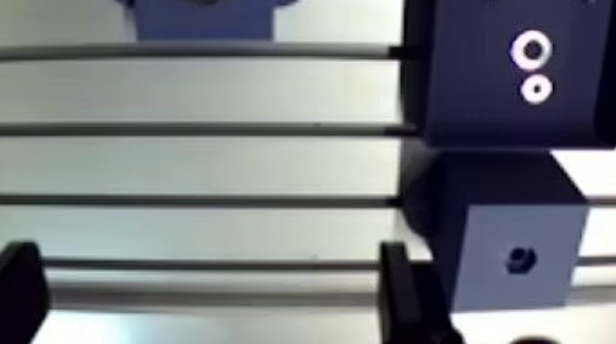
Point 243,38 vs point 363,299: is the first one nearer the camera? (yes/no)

yes

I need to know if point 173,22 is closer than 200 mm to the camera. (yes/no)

no

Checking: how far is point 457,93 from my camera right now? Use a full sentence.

The camera is separated from point 457,93 by 406 mm.

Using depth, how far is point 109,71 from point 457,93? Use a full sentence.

Point 109,71 and point 457,93 are 207 mm apart.

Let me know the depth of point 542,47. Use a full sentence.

From where the picture was taken, point 542,47 is about 391 mm away.

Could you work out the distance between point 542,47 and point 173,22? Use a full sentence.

As the crow flies, point 542,47 to point 173,22 is 213 mm.

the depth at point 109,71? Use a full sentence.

From the viewpoint of this photo, point 109,71 is 397 mm away.

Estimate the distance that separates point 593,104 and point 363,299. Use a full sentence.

The distance separating point 593,104 and point 363,299 is roughly 203 mm.

